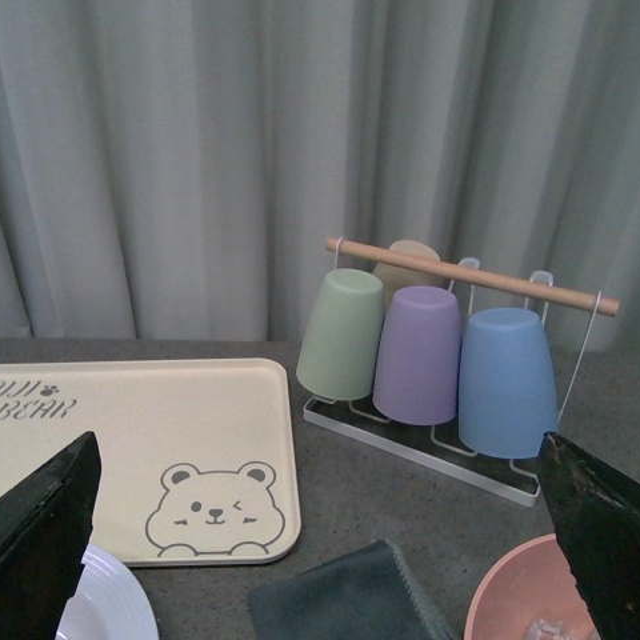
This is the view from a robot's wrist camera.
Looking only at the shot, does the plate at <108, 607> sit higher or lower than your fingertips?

lower

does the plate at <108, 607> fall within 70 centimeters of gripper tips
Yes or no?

yes

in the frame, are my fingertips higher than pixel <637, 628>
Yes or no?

yes

